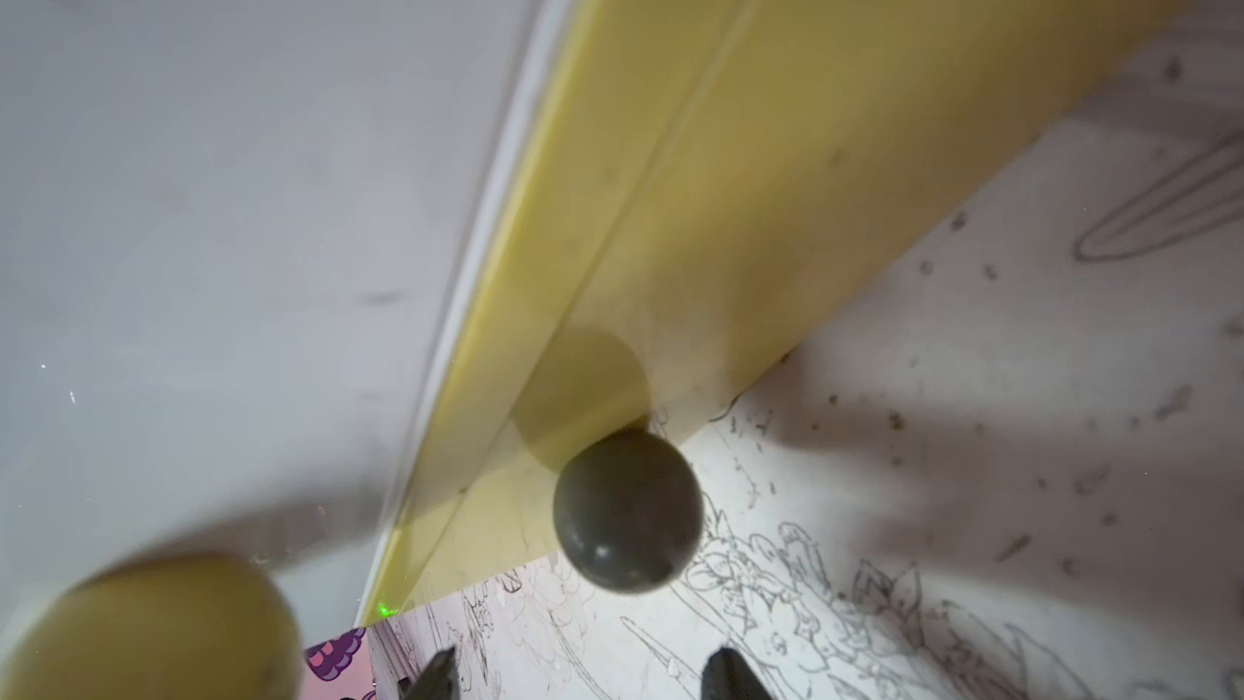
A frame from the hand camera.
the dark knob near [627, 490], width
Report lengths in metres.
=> 0.028
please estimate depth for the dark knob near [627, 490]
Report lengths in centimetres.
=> 9.1
